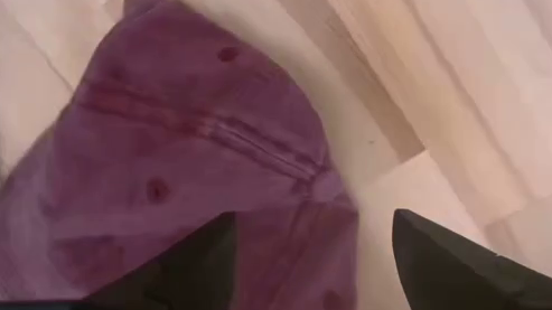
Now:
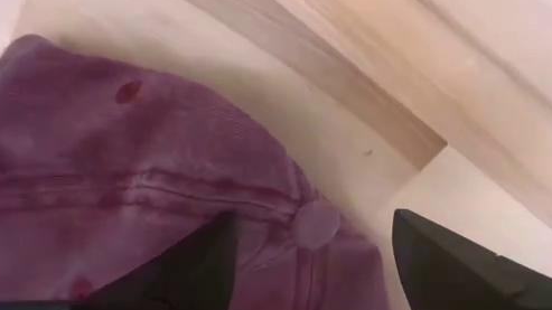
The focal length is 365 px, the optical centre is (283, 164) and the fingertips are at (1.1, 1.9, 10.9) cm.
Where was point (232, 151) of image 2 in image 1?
[295, 124]
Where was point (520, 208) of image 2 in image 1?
[461, 206]
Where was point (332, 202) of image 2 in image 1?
[335, 171]
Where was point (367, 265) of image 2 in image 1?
[349, 219]
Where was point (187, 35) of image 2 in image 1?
[266, 19]
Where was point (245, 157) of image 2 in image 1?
[302, 131]
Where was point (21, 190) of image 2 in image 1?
[127, 100]
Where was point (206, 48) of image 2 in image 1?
[277, 33]
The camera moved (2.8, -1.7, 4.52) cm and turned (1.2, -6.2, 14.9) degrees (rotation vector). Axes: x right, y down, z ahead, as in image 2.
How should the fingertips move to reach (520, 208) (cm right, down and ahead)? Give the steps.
Same point in image 1: (461, 206)
Lens distortion: small
Corrected for the turn = (461, 206) rotated by (-1.2, 6.2, -14.9) degrees = (519, 161)
Shift in y = 161 - 208 = -47 px
Pixels from centre = 161 - 164 = -3 px
Depth = (focal length · move down - pixels from centre · move ahead) / shift = (365 · (-1.7) - (-3) · 4.52) / (-47) = (-620.5 - (-13.56)) / (-47) = -606.94 / (-47) = 12.9 cm
Right of the camera = (x - centre x) · depth / focal length = (520 - 283) · 12.9 / 365 = 8.4 cm
Down from the camera = (y - centre y) · depth / focal length = (208 - 164) · 12.9 / 365 = 1.6 cm
Offset = (right, down, depth) - fingertips = (8.4, 1.6, 12.9) - (1.1, 1.9, 10.9) = (7.3, -0.3, 2.0) cm
Between the fingers? no
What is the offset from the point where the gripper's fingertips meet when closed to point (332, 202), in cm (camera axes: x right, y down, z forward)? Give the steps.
Same point in image 1: (335, 171)
Lens distortion: small
Corrected for the turn = (335, 171) rotated by (-1.2, 6.2, -14.9) degrees = (377, 160)
Shift in x = 377 - 332 = 45 px
Pixels from centre = 377 - 283 = 94 px
Depth = (focal length · move right - pixels from centre · move ahead) / shift = (365 · 2.8 - 94 · 4.52) / 45 = (1022 - 424.88) / 45 = 597.12 / 45 = 13.3 cm
Right of the camera = (x - centre x) · depth / focal length = (332 - 283) · 13.3 / 365 = 1.8 cm
Down from the camera = (y - centre y) · depth / focal length = (202 - 164) · 13.3 / 365 = 1.4 cm
Offset = (right, down, depth) - fingertips = (1.8, 1.4, 13.3) - (1.1, 1.9, 10.9) = (0.7, -0.5, 2.4) cm
Between the fingers? no
